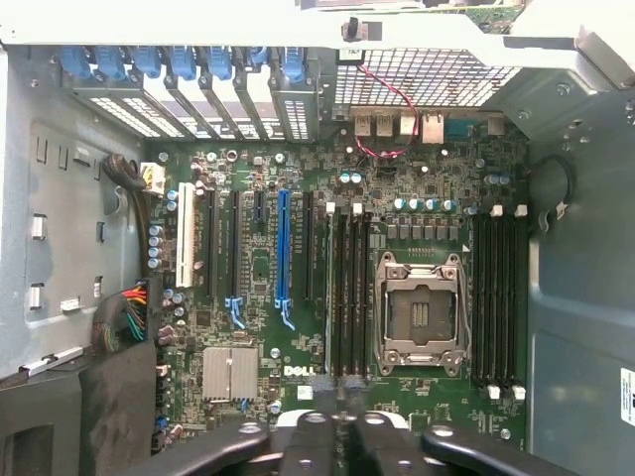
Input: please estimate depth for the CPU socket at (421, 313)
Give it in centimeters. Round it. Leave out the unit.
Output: 33
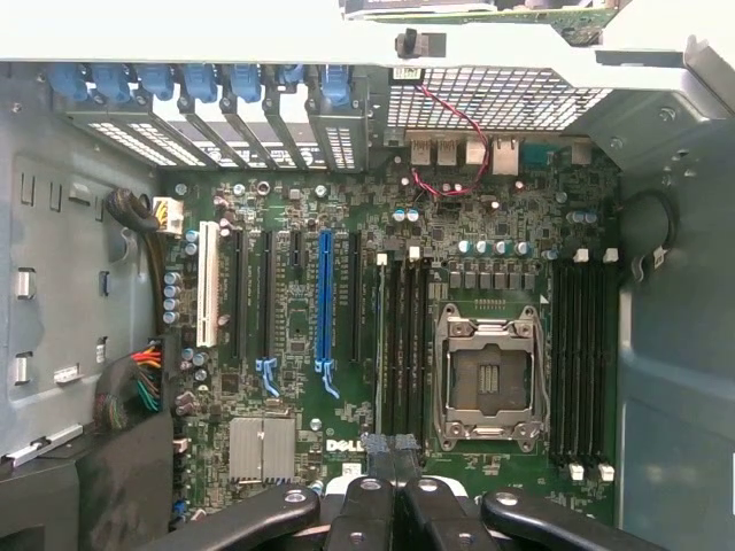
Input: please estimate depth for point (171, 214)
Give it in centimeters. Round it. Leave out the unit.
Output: 30
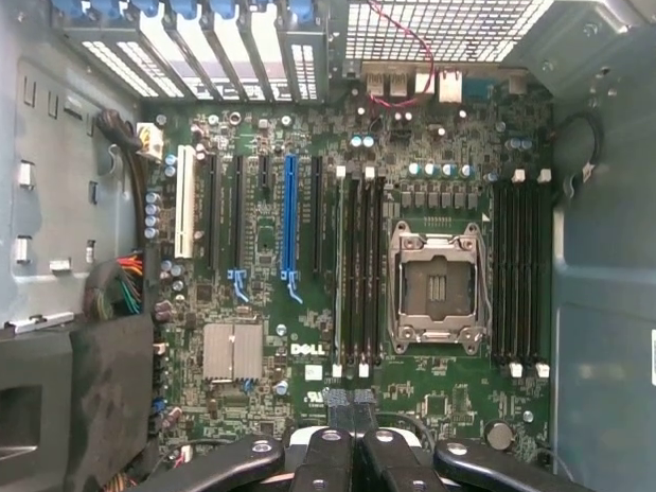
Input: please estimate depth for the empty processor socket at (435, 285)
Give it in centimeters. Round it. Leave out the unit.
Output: 33
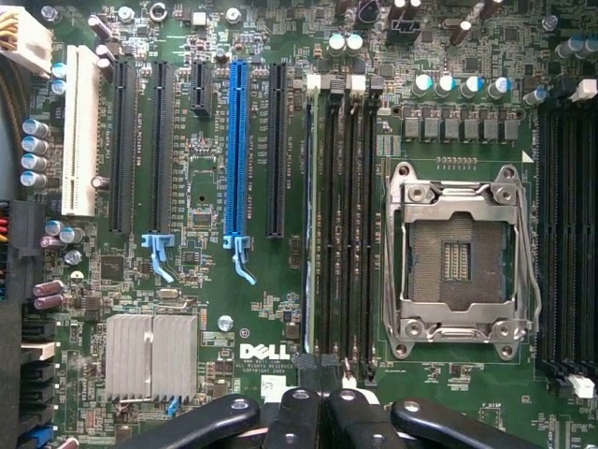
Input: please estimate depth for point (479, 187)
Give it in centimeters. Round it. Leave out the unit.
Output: 19
